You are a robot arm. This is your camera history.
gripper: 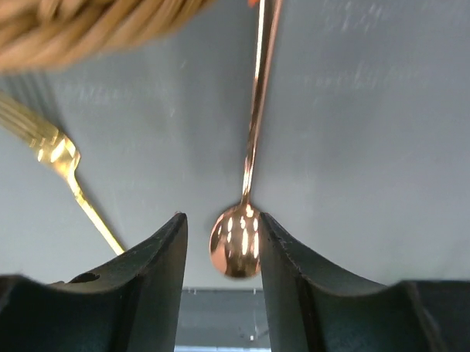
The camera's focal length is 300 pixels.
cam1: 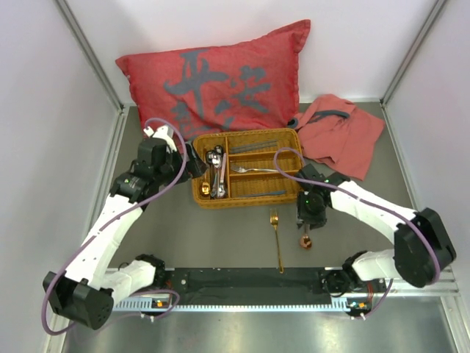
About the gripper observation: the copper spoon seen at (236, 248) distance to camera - 0.186 meters.
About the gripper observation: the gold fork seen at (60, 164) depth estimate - 0.167 meters.
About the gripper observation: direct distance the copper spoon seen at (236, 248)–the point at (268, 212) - 0.030 meters.
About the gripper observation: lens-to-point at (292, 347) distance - 0.074 meters.
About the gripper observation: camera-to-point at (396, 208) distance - 0.180 meters.
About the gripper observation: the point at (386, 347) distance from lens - 0.038 meters.
